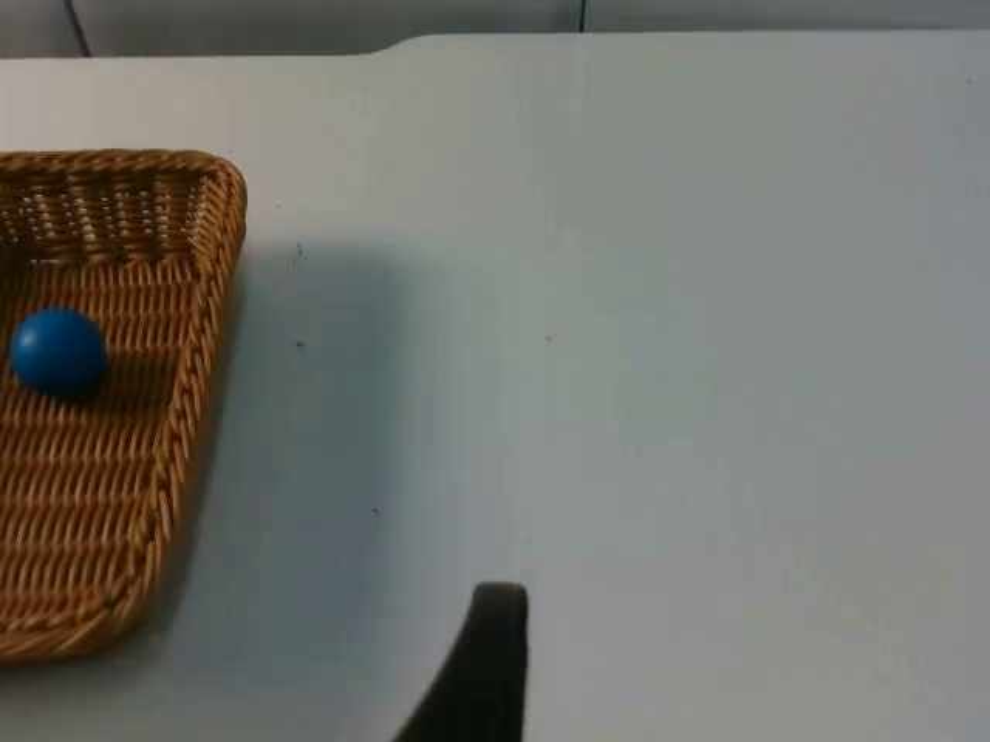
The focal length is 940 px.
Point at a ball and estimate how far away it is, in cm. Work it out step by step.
Location: (61, 350)
Opposite edges: (59, 309), (59, 401)
Span in the image = 401 - 309 = 92 px
True span ≈ 4.7 cm
Depth = focal length * true span / span in the image = 940 * 4.7 / 92 = 48.0 cm
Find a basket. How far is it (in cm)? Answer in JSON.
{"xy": [209, 342], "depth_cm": 44.6}
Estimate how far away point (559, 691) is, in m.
0.394
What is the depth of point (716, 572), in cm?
43.0
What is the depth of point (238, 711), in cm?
39.2
